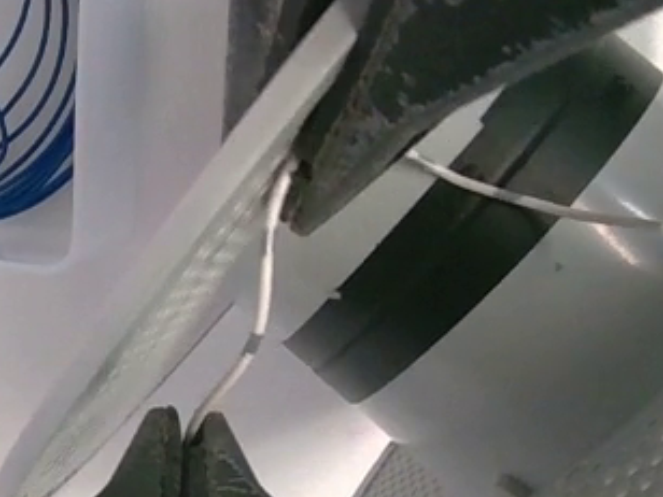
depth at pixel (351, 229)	6 in
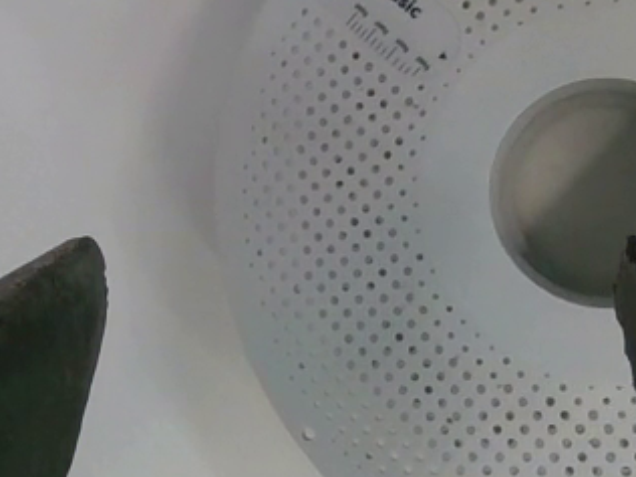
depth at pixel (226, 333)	12 in
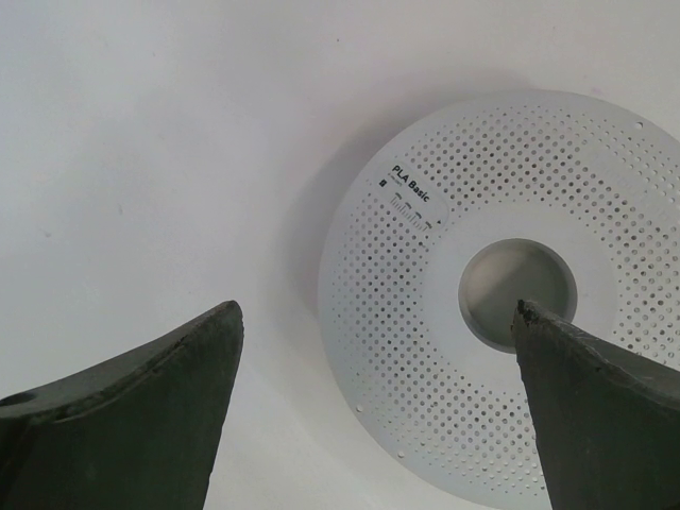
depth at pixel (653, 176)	8 in
